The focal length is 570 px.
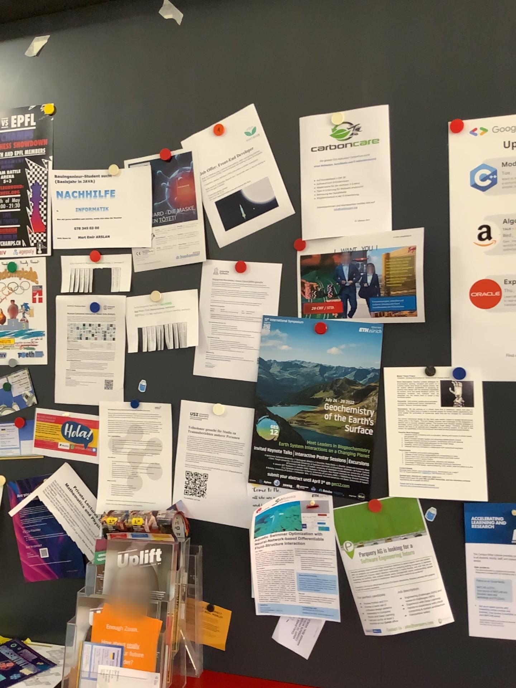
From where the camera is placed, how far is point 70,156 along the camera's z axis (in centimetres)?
158

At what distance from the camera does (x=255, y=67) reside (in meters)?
1.42

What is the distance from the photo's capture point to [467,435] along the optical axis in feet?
4.17

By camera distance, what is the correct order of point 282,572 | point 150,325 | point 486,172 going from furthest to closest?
point 150,325, point 282,572, point 486,172

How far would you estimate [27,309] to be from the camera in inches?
63.6

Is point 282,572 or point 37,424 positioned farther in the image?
point 37,424

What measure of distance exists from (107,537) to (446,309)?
1.00 meters

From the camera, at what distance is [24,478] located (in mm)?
1611

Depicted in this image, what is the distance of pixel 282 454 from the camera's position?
1389 millimetres

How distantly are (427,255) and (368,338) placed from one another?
0.23 metres

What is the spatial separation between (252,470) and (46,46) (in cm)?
129

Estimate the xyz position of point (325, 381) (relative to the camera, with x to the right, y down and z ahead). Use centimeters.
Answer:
(16, 11, 137)

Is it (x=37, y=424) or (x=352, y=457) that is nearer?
(x=352, y=457)

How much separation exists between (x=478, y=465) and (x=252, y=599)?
63cm

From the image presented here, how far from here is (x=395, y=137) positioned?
1.33 m

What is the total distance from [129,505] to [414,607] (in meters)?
0.74

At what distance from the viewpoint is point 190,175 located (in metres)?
1.47

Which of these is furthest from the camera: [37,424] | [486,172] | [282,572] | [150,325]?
[37,424]

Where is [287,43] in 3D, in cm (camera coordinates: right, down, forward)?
(7, -72, 140)

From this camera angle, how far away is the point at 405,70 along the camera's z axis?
52.0 inches

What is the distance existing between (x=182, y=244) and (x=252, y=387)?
16.0 inches

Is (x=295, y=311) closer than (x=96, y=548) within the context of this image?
Yes

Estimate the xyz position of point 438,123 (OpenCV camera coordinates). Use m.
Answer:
(0.41, -0.48, 1.30)
